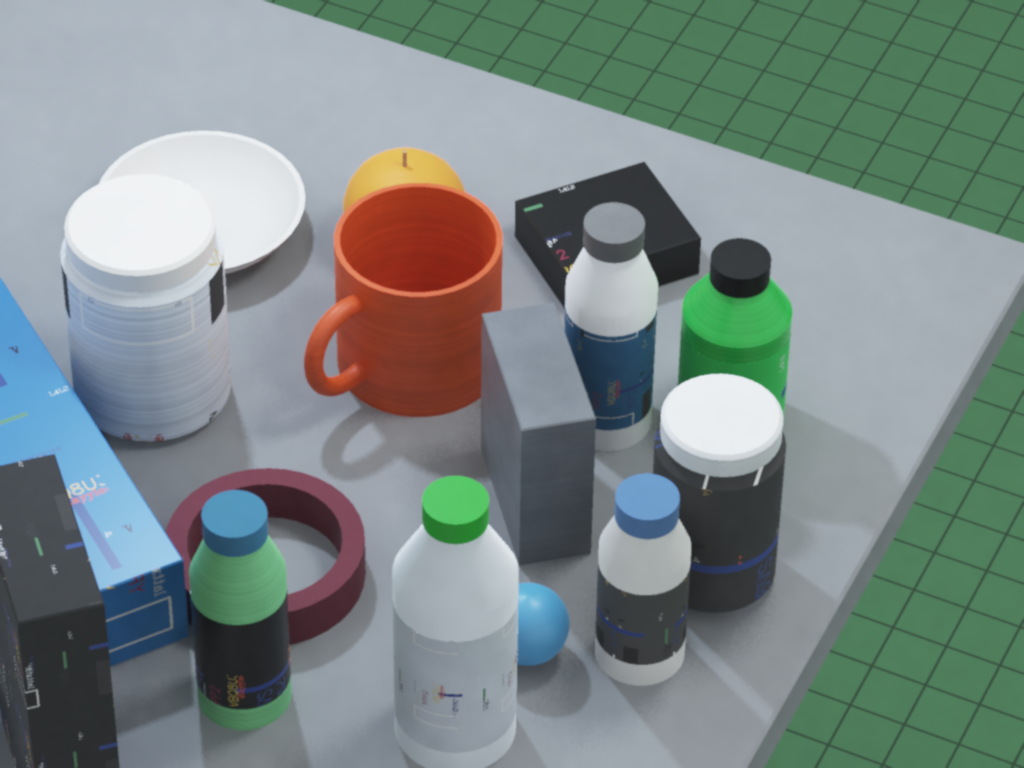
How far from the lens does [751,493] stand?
6.026ft

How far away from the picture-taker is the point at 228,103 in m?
2.168

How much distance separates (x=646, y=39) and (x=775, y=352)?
4.638 feet

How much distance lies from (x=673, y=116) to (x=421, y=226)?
1256mm

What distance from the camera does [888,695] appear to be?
2793 millimetres

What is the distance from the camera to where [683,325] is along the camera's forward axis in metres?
1.938

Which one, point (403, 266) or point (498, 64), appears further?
point (498, 64)

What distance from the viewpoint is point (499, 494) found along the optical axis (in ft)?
6.374

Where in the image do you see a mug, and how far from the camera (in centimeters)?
[410, 330], 195.0 centimeters

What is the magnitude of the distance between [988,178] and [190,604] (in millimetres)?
1451

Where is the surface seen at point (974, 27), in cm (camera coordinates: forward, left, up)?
(333.3, -39.7, 30.6)

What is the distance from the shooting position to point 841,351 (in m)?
2.031

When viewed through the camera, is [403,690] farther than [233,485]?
No

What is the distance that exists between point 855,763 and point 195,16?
2.716 ft

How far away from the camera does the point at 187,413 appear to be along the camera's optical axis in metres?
1.964

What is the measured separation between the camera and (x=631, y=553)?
1.809 meters

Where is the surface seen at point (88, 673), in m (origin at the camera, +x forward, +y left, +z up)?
(1.696, 0.185, -0.126)

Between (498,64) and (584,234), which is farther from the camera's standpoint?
(498,64)
